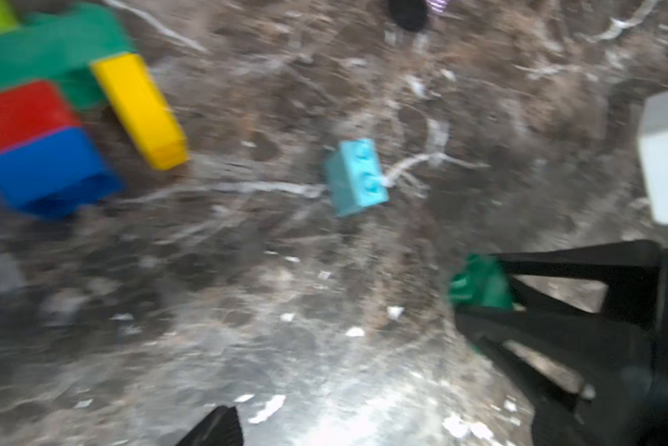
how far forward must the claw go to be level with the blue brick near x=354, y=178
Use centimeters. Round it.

about 10 centimeters

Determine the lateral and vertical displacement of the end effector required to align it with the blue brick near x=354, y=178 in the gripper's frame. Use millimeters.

left: 14 millimeters and up: 29 millimeters

